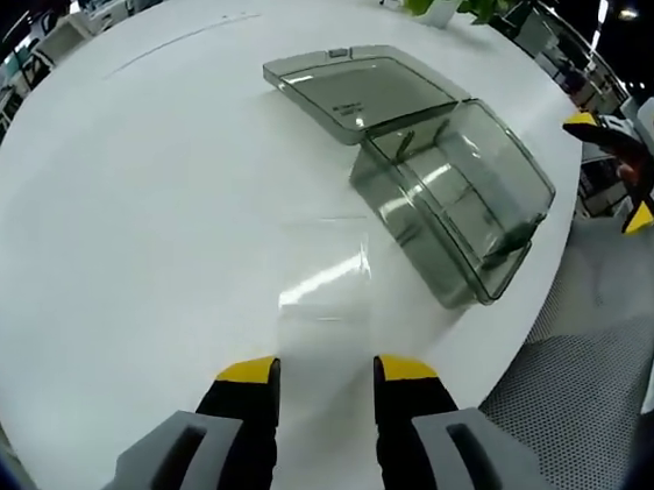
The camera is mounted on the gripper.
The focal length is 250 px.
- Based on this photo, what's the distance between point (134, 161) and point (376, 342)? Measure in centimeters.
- I get 22.9 centimeters.
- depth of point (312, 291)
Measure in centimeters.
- That's 13.9 centimeters.
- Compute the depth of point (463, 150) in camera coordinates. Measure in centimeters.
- I'd estimate 20.3 centimeters.
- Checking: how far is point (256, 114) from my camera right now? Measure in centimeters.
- Looks like 17.9 centimeters.
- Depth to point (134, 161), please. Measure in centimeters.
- It's roughly 14.9 centimeters from the lens.
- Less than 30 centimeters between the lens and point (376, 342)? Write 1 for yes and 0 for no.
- 1
